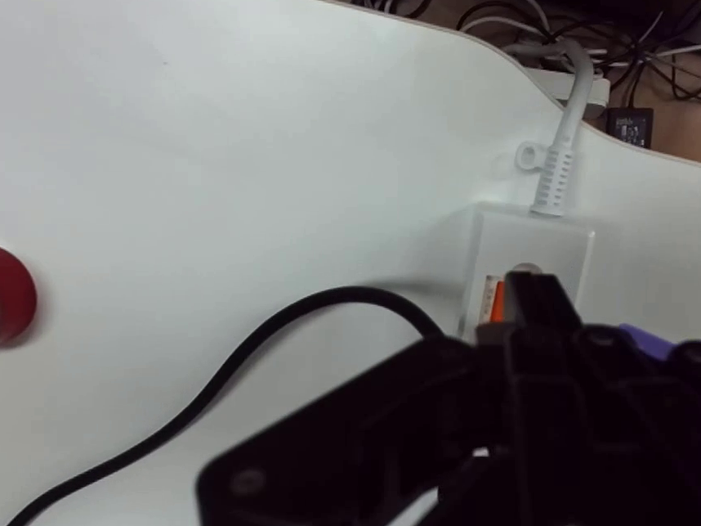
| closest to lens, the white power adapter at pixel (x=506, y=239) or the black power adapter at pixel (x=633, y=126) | the white power adapter |
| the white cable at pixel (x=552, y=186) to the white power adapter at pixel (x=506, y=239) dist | 33 mm |
